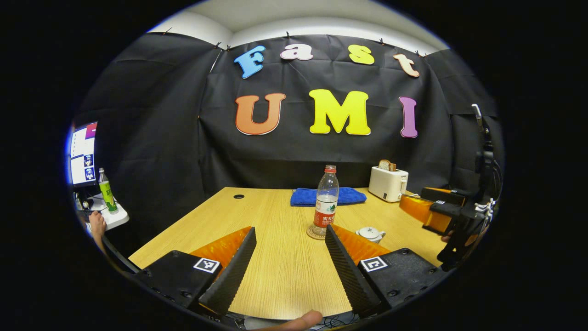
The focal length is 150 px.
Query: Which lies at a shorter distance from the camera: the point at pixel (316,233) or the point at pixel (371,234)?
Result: the point at pixel (371,234)
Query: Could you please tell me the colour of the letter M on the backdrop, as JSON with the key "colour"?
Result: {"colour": "yellow"}
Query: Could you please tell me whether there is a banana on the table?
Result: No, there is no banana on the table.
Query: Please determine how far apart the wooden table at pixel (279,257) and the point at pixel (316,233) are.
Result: 0.14 metres
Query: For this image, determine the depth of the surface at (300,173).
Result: 0.80 metres
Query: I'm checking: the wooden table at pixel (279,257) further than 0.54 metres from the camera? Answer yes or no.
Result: no
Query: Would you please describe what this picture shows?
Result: A fisheye view shows a gripper's two jaws over a wooden table holding a bottle, a folded cloth and a toaster, with large colourful letters on a black curtain behind it.
